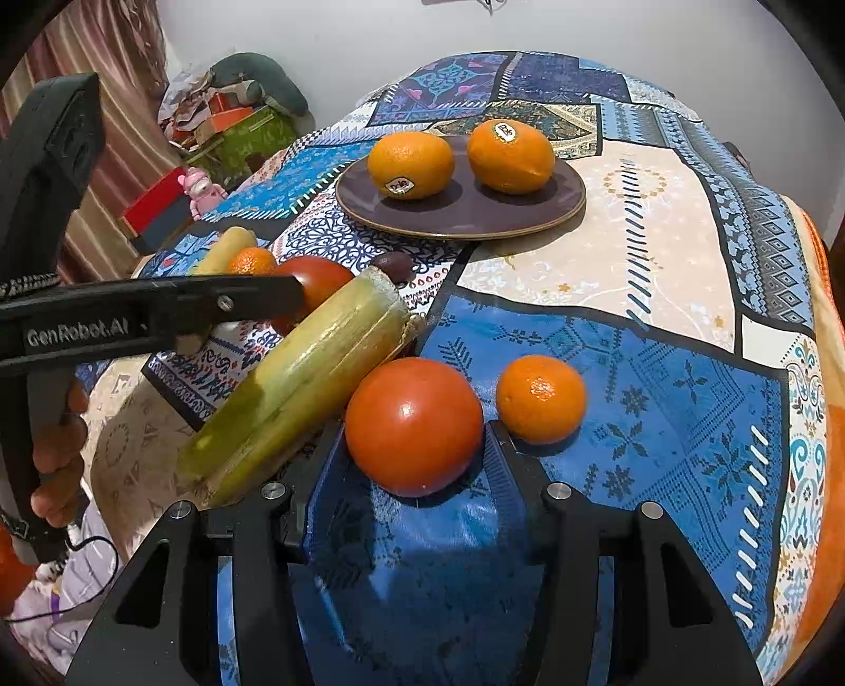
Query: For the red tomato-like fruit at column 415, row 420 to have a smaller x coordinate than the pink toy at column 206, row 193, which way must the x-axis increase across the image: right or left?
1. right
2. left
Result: 2
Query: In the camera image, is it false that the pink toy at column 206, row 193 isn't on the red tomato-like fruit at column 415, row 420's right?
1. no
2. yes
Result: 1
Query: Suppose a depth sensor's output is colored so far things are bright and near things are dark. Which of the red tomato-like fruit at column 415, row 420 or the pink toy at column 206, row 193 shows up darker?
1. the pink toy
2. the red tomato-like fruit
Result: 2
